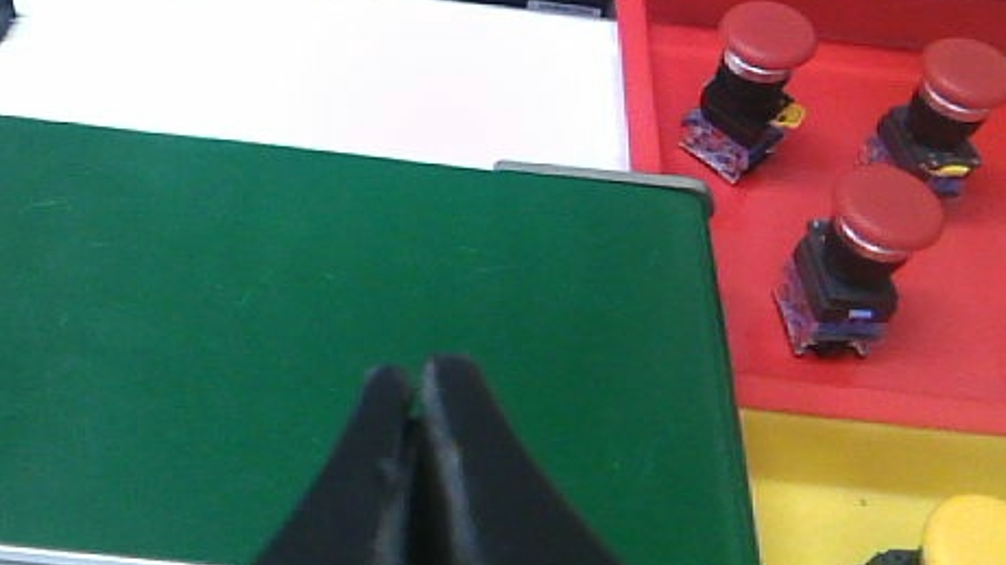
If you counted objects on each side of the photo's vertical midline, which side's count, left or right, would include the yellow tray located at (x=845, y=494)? right
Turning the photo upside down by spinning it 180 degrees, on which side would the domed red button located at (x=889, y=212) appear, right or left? left
